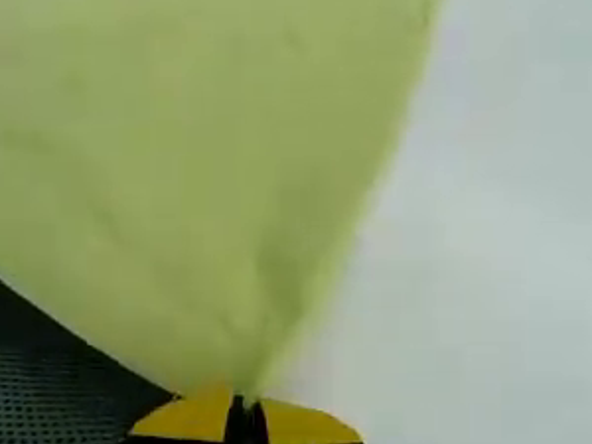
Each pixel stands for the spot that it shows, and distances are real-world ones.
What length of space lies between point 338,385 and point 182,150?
0.101 metres

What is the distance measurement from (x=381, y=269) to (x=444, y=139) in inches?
2.15

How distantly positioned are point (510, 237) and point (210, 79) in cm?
13.0

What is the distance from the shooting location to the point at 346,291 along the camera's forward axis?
0.142m

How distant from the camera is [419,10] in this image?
0.157 meters

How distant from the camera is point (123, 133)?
149mm

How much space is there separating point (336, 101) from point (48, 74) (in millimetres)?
128

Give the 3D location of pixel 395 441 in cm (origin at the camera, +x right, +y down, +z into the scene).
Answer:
(3.9, 7.9, 13.4)

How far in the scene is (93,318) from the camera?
0.136 m

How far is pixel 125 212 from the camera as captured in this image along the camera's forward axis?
14.2cm

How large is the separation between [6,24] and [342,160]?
0.186m

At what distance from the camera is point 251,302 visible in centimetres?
13.5

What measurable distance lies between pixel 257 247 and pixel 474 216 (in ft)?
0.264

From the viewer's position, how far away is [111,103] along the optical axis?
0.152 m

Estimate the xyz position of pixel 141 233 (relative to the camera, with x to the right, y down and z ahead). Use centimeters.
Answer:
(-5.5, 0.4, 14.0)

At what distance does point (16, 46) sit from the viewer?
15.9 cm

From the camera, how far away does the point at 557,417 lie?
133 millimetres

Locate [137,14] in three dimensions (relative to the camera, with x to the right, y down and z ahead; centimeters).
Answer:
(-6.8, -9.3, 15.9)
